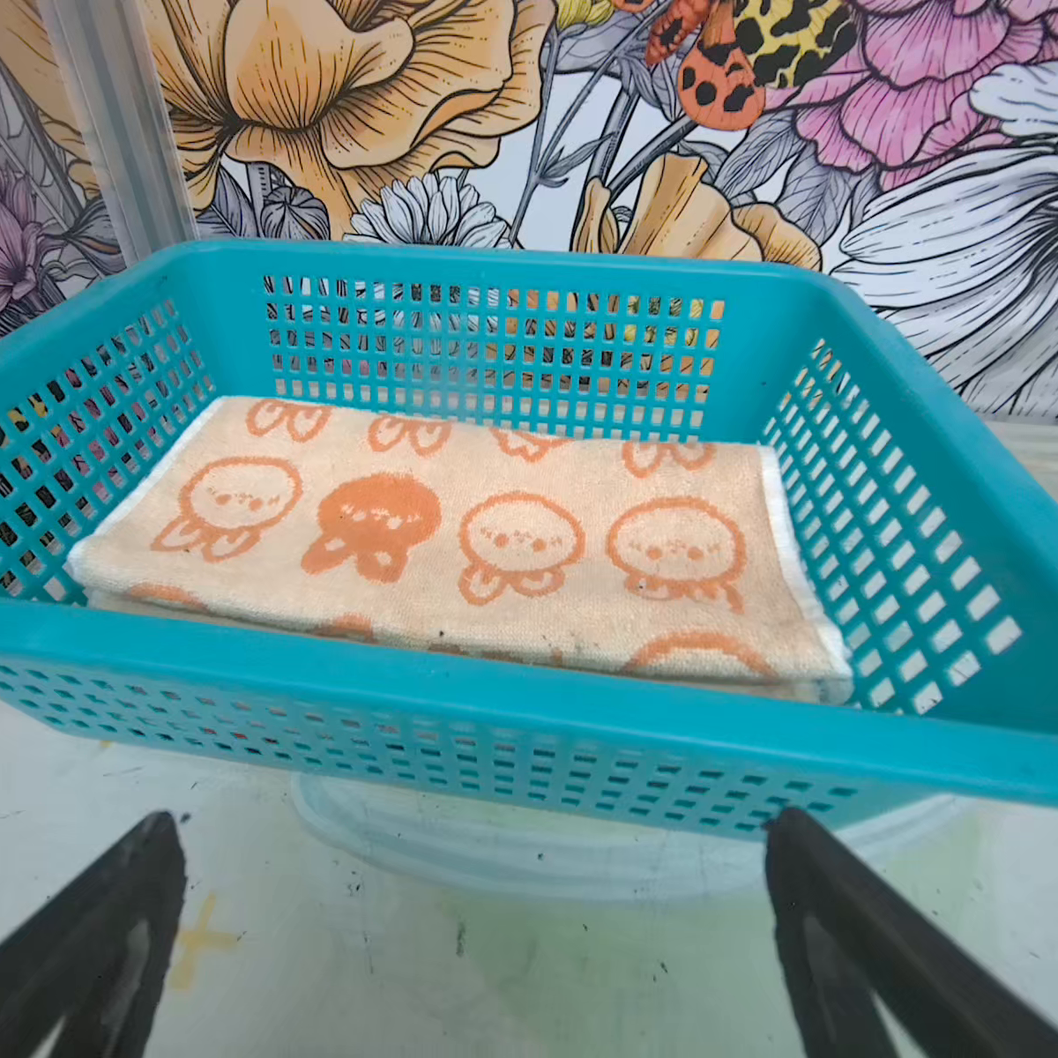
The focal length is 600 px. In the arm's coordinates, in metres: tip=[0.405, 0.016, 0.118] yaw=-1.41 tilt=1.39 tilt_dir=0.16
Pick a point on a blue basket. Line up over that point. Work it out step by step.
Blue basket: at (477, 724)
Where the gripper would land: (474, 1055)
Error right in the picture: about 0.001 m
Error up in the picture: about 0.025 m
Picture right, in the arm's axes = (cos(yaw), sin(yaw)) = (cos(-1.41), sin(-1.41)) = (0.160, -0.987)
Picture up, in the arm's axes = (-sin(yaw), cos(yaw)) = (0.987, 0.160)
Move = error right * picture right + error up * picture up = 0.001 * (0.160, -0.987) + 0.025 * (0.987, 0.160) = (0.025, 0.003) m
Goal = tip + move = (0.405, 0.016) + (0.025, 0.003) = (0.430, 0.019) m
Distance to move = sqrt(0.025^2 + 0.003^2) = 0.025 m
Lined up before moving (within 0.02 m)? 0.025 >= 0.02, so no
